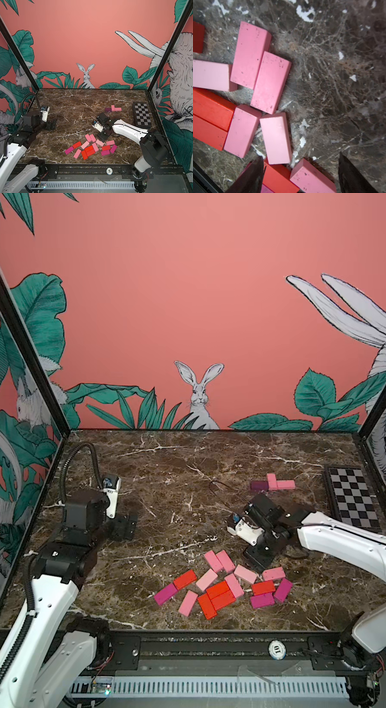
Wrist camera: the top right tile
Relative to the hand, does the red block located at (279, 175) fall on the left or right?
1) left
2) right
1)
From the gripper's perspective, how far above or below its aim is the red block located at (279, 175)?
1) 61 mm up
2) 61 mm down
2)
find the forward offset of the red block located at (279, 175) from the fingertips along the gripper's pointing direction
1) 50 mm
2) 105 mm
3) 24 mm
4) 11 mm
3)
